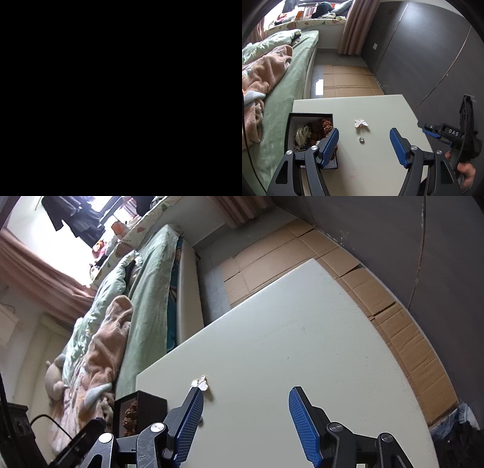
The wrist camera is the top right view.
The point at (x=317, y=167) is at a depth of 2 inches.
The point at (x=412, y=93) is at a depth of 28 inches.
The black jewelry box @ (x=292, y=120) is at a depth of 6 inches.
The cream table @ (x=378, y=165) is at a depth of 8 inches.
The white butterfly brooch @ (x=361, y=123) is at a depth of 10 inches.
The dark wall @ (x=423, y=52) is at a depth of 21 inches.
